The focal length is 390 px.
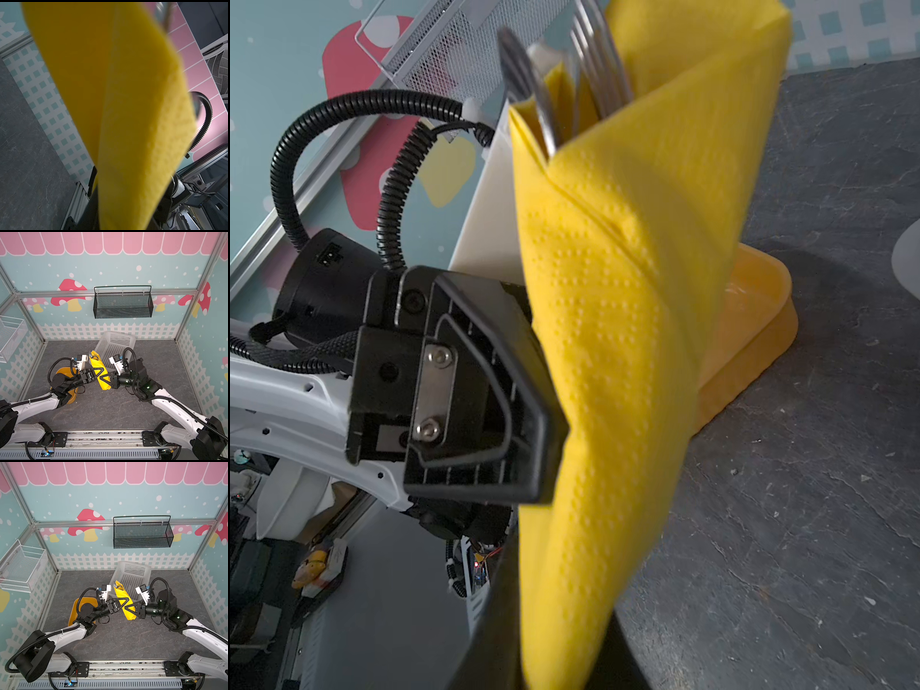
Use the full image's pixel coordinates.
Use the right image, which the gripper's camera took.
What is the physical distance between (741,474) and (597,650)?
1.115 feet

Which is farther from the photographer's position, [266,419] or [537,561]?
[266,419]

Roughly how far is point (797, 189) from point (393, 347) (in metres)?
0.54

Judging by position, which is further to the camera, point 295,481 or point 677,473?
point 295,481

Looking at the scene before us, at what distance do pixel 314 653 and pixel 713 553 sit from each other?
0.69m

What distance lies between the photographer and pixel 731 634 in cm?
30.6

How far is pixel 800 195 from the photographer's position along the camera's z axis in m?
0.49

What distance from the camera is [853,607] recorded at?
0.900 feet

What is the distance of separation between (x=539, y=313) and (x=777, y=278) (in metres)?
0.37

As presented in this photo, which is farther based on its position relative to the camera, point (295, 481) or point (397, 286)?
point (295, 481)

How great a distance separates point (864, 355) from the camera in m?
0.35

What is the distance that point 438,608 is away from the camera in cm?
50.6

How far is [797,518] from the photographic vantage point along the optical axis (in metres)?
0.32

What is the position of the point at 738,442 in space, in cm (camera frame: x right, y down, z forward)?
(15.2, 8.6, 37.9)

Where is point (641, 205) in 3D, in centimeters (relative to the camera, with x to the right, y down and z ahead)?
(1.0, -2.0, 6.0)

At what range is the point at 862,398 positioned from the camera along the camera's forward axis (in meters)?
0.34

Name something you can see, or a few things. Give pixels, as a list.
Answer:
- utensils (595,78)

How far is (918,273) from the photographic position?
254mm
